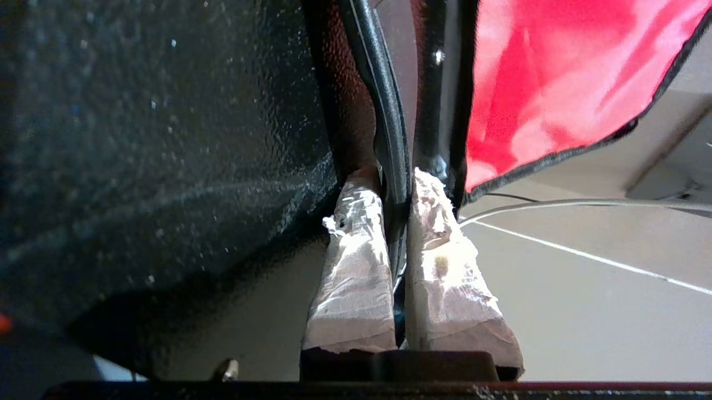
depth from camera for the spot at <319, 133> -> 121 millimeters
